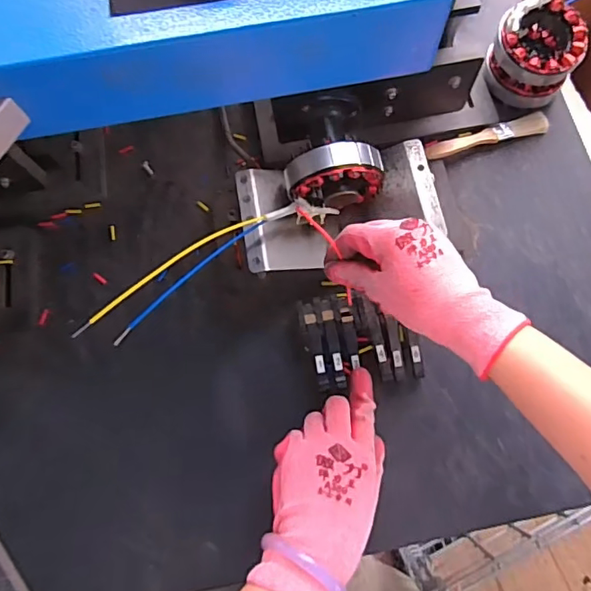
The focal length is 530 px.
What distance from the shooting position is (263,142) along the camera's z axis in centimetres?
54.8

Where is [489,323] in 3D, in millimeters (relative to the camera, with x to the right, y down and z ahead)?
(127, 14, 352)

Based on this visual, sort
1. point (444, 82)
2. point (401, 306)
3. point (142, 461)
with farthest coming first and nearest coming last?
point (142, 461) → point (444, 82) → point (401, 306)

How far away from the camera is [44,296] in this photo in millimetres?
542

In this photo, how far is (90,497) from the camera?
532mm

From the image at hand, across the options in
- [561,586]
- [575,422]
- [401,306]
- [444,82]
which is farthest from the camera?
[561,586]

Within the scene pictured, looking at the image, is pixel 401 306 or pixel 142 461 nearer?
pixel 401 306

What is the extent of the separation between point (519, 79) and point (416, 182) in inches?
7.20

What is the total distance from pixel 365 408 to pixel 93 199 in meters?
0.347

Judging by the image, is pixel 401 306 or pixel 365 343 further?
pixel 365 343

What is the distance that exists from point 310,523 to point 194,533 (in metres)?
0.146

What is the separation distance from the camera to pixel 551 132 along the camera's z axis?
1.814ft

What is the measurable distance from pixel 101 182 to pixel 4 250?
112 millimetres

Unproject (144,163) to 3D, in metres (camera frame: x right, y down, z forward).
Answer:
(-0.163, -0.147, 0.561)

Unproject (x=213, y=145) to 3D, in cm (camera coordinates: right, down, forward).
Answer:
(-8.9, -16.7, 56.1)

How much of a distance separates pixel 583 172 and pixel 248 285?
1.225 ft

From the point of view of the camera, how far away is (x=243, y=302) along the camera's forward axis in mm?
521

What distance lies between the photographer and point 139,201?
558 millimetres

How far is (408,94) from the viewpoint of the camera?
1.546ft

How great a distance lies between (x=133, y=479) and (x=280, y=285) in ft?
0.705

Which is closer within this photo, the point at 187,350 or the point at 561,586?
the point at 187,350

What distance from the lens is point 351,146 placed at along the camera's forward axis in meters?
0.437

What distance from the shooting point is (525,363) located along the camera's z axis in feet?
1.120
